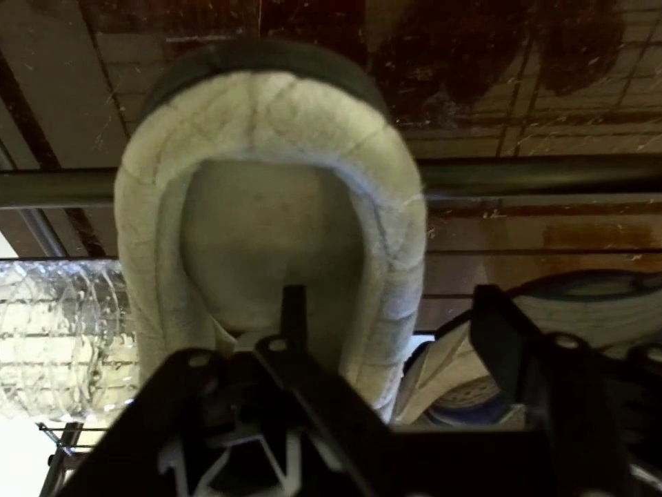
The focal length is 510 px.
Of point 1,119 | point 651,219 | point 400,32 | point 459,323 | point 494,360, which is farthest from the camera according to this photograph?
point 651,219

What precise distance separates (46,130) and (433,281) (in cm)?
32.4

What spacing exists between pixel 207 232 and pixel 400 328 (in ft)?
0.214

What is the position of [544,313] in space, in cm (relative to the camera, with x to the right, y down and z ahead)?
(8.3, 2.6, 20.3)

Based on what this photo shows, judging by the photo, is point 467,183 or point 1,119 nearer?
point 467,183

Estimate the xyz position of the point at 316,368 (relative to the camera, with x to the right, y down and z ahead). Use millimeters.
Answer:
(-3, 26, 108)

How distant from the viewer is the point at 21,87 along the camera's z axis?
0.309 metres

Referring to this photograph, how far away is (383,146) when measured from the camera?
0.118 metres

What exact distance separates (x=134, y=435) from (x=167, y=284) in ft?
0.207

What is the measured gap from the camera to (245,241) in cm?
15.2

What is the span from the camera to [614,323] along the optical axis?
18.6 cm

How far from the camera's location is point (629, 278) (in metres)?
0.189

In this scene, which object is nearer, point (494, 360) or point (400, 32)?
point (494, 360)

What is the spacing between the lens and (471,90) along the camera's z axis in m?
0.312

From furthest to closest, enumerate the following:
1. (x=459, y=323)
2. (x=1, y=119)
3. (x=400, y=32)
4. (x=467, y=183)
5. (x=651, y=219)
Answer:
1. (x=651, y=219)
2. (x=1, y=119)
3. (x=400, y=32)
4. (x=459, y=323)
5. (x=467, y=183)

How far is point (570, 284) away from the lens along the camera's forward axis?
0.202m

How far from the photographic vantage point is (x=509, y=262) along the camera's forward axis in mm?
431

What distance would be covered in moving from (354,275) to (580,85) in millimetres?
230

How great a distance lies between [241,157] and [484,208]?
0.299 metres

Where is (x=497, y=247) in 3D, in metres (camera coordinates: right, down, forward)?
(0.133, -0.001, 0.417)

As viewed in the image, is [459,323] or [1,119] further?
[1,119]

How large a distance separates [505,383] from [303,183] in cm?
8.0

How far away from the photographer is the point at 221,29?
28.3cm
